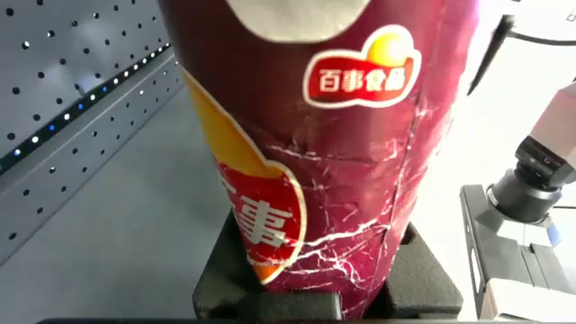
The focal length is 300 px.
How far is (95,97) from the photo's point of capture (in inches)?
11.87

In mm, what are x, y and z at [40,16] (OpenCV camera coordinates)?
(-208, -127, 253)

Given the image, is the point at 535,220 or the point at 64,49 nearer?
the point at 64,49

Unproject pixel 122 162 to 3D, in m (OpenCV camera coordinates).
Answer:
(-0.174, -0.004, 0.316)

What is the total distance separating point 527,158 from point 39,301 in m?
0.579

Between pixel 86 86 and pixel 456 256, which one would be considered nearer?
pixel 86 86

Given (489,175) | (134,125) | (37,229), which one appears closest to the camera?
(37,229)

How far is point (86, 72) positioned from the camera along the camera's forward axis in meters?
0.292

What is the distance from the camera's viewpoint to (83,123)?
279 mm

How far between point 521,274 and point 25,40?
610 millimetres

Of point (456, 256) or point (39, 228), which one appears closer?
point (39, 228)

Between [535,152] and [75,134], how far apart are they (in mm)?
567

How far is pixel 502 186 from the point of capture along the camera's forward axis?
0.459 meters

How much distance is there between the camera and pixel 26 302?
0.706 ft

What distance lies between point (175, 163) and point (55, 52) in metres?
0.143

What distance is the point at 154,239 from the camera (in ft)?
0.852

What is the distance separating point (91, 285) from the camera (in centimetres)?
22.8

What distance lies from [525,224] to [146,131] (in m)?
0.553

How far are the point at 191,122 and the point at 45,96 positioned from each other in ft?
0.502

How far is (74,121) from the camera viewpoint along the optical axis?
0.278 m

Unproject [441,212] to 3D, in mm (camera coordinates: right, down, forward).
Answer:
(264, 80, 503)

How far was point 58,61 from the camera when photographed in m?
0.266

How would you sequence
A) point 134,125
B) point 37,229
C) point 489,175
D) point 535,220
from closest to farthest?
1. point 37,229
2. point 134,125
3. point 535,220
4. point 489,175
